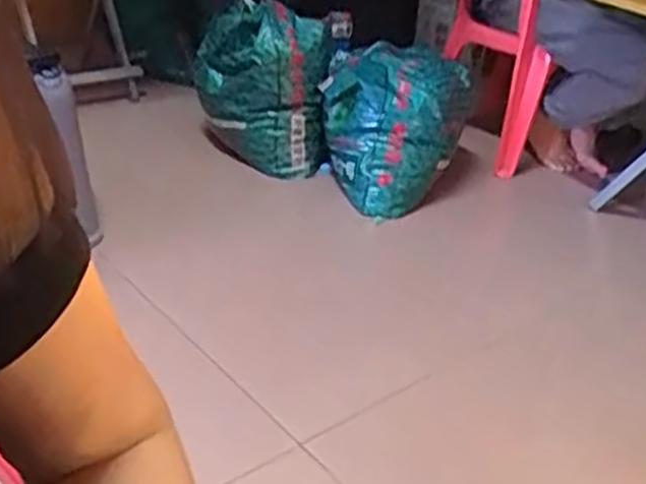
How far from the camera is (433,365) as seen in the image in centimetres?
168.8

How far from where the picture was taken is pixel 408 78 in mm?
1609

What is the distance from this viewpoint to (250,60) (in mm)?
1707

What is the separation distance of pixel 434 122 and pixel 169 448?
1.31 metres

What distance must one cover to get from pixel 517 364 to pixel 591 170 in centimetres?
52.7

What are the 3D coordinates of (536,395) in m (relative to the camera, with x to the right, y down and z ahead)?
(0.429, 0.307, 1.595)

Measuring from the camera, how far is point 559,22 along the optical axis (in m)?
1.83

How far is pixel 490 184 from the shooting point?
205.2 cm

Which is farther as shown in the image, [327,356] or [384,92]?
[327,356]

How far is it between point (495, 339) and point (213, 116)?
766mm

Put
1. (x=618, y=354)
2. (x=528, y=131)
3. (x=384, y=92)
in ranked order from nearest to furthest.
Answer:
(x=618, y=354)
(x=384, y=92)
(x=528, y=131)

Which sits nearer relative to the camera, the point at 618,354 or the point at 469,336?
the point at 618,354

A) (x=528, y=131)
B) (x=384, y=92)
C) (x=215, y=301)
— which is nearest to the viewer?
(x=384, y=92)

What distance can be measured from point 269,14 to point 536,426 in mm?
1041

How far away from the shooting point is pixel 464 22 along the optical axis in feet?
6.43

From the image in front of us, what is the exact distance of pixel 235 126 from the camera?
1.74m

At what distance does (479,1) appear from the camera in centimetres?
190.7

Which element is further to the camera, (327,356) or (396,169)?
(327,356)

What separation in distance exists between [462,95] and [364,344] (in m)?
0.60

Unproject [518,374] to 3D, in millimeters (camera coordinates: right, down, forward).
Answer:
(396, 269, 1611)

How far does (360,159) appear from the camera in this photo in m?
1.58

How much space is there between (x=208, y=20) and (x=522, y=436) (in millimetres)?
1138

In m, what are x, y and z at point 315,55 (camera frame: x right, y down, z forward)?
(-0.015, -0.392, 1.685)
